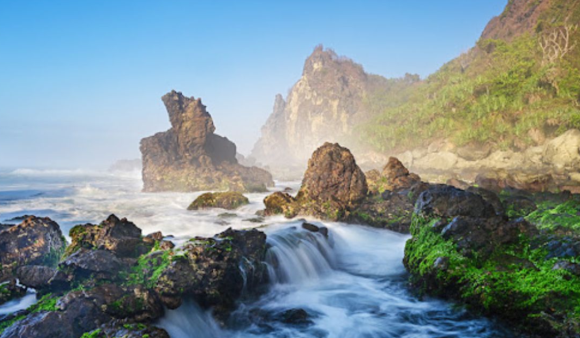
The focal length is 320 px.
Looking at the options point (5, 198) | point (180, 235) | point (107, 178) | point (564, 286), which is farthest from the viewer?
point (107, 178)

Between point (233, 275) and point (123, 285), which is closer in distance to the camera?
point (123, 285)

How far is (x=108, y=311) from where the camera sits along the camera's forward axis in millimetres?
6010

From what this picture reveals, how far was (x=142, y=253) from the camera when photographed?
8.60 meters

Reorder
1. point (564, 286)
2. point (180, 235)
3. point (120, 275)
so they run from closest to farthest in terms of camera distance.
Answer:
1. point (564, 286)
2. point (120, 275)
3. point (180, 235)

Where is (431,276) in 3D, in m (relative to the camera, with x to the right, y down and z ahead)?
(3.58, 2.72, 8.38)

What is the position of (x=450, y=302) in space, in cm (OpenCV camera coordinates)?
(376, 314, 781)

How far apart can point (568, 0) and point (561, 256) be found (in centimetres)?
6136

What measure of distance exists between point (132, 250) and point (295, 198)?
35.5 ft

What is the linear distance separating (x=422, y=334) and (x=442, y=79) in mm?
82135

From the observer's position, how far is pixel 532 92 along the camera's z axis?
38805 millimetres

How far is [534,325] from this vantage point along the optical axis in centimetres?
605

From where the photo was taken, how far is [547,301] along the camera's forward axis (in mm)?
6022

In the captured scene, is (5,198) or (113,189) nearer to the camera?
(5,198)

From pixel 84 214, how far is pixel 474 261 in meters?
23.1

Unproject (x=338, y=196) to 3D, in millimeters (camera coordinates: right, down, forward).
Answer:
(2616, 1474, 17710)

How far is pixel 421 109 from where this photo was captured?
6102cm

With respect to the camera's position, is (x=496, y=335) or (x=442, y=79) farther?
(x=442, y=79)

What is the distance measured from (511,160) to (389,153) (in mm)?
26332

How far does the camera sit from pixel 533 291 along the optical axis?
249 inches

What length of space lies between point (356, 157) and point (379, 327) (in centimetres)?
7375

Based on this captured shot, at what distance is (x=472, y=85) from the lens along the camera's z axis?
48.1 metres

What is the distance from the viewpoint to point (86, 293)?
20.0 feet
